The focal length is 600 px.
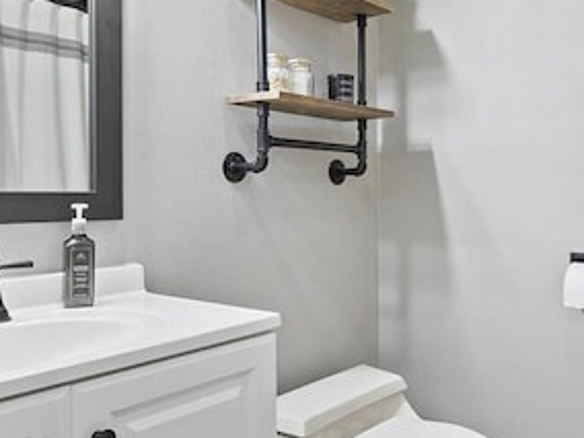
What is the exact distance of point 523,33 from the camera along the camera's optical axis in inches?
68.7

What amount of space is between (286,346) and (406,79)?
988 mm

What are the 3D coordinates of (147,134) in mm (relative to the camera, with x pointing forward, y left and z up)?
(1528, 338, 207)

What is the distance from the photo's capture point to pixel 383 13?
74.2 inches

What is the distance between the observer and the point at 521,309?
179cm

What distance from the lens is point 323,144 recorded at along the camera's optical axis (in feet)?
5.99

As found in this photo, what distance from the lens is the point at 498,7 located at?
179cm

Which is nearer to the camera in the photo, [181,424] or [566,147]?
[181,424]

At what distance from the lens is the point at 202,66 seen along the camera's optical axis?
5.31 feet

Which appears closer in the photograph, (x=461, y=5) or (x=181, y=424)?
(x=181, y=424)

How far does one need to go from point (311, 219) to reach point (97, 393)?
3.47ft

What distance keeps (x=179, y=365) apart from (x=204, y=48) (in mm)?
897

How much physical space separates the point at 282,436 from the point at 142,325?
541mm

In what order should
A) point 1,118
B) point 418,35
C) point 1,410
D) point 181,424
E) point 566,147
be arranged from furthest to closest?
point 418,35 → point 566,147 → point 1,118 → point 181,424 → point 1,410

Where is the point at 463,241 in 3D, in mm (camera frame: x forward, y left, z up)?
(1931, -574, -74)

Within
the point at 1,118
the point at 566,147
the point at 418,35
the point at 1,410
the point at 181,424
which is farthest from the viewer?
the point at 418,35

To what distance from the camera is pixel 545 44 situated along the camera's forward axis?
5.56ft

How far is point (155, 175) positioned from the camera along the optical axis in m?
1.54

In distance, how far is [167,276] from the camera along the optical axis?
1.57 m

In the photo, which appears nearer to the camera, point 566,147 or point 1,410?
point 1,410

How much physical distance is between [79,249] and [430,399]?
129cm

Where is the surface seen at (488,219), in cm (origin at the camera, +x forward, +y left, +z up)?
(186, -64, 0)

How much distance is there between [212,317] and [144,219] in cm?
44
